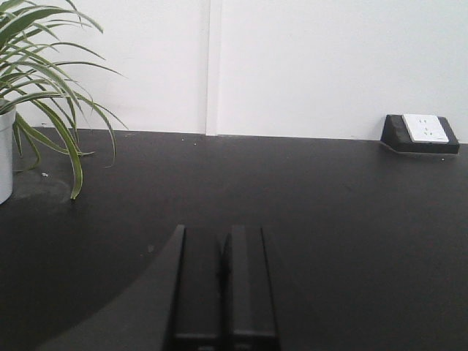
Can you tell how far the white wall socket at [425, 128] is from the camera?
I'd say 33.9 in.
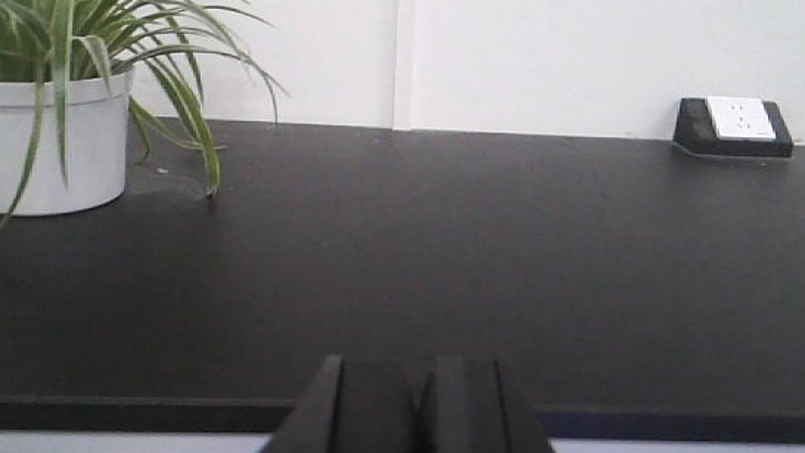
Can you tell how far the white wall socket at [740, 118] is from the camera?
I'd say 43.1 in.
